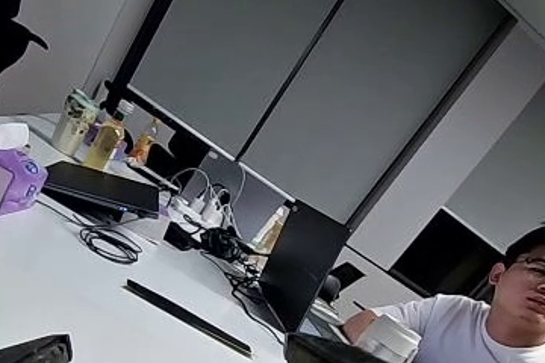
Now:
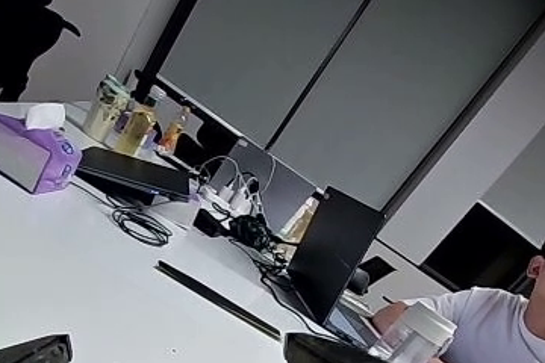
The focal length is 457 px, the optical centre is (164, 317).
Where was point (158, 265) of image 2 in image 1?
[126, 284]
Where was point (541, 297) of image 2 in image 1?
[499, 305]
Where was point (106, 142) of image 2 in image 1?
[76, 156]
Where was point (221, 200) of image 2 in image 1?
[193, 211]
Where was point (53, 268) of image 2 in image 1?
[15, 295]
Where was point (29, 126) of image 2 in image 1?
out of view
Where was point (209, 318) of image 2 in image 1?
[178, 338]
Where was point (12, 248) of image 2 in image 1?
out of view
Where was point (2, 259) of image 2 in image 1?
out of view
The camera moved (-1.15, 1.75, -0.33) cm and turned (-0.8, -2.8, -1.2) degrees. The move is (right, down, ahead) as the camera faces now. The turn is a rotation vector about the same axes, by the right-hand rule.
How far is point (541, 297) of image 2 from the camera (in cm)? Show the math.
Same point in image 1: (499, 305)
Lens distortion: small
With the camera's turn undone = (499, 305) rotated by (0.8, 2.8, 1.2) degrees = (535, 306)
Shift in y = 306 - 297 = 9 px, too small to triangulate
Estimated depth ≈ 103.1 cm
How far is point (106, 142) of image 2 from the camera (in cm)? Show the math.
Same point in image 1: (76, 156)
Lens distortion: small
With the camera's turn undone = (76, 156) rotated by (0.8, 2.8, 1.2) degrees = (102, 149)
Shift in y = 149 - 142 = 7 px, too small to triangulate
Estimated depth ≈ 111.1 cm
